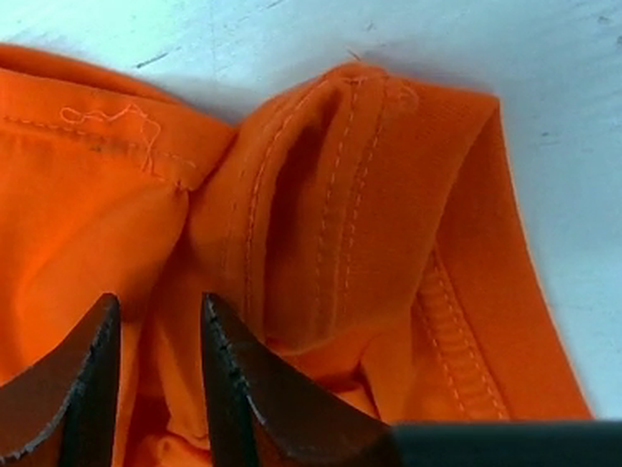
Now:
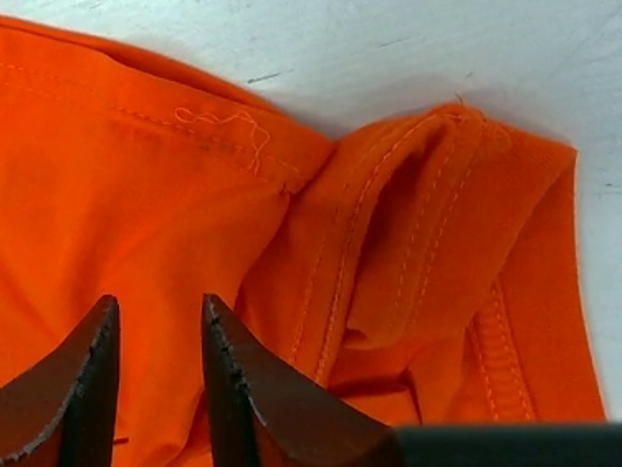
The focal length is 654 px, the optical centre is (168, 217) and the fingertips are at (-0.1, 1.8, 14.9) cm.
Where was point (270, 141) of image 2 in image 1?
[161, 134]
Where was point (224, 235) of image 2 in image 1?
[127, 245]
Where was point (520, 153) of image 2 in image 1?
[431, 110]
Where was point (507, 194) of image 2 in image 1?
[423, 160]
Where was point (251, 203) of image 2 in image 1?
[150, 205]
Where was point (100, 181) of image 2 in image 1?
out of view
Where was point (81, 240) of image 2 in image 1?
out of view
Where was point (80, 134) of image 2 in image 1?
out of view
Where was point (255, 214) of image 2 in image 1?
[156, 218]
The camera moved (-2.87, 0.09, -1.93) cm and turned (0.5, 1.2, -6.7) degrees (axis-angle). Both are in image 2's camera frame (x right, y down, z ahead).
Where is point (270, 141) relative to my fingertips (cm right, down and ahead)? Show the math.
In image 1: (161, 134)
Lens distortion: small
Without the rotation = (161, 134) rotated by (-0.5, -1.2, 6.7) degrees = (157, 139)
Disparity in x = 157 - 270 = -113 px
Pixels from centre = 157 - 168 = -11 px
Depth = (focal length * move right - pixels from centre * move ahead) / disparity = (654 * (-2.87) - (-11) * (-1.93)) / (-113) = (-1876.98 - 21.23) / (-113) = -1898.21 / (-113) = 16.8 cm
Right of the camera = (x - centre x) * depth / focal length = (270 - 168) * 16.8 / 654 = 2.6 cm
Down from the camera = (y - centre y) * depth / focal length = (141 - 217) * 16.8 / 654 = -2.0 cm
Offset = (right, down, depth) - fingertips = (2.6, -2.0, 16.8) - (-0.1, 1.8, 14.9) = (2.7, -3.8, 1.9) cm
Between the fingers? no
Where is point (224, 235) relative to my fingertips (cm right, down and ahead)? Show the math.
In image 1: (127, 245)
Lens distortion: small
Without the rotation = (127, 245) rotated by (-0.5, -1.2, 6.7) degrees = (110, 245)
Disparity in x = 110 - 224 = -114 px
Pixels from centre = 110 - 168 = -58 px
Depth = (focal length * move right - pixels from centre * move ahead) / disparity = (654 * (-2.87) - (-58) * (-1.93)) / (-114) = (-1876.98 - 111.94) / (-114) = -1988.92 / (-114) = 17.4 cm
Right of the camera = (x - centre x) * depth / focal length = (224 - 168) * 17.4 / 654 = 1.5 cm
Down from the camera = (y - centre y) * depth / focal length = (235 - 217) * 17.4 / 654 = 0.5 cm
Offset = (right, down, depth) - fingertips = (1.5, 0.5, 17.4) - (-0.1, 1.8, 14.9) = (1.6, -1.3, 2.5) cm
Between the fingers? no
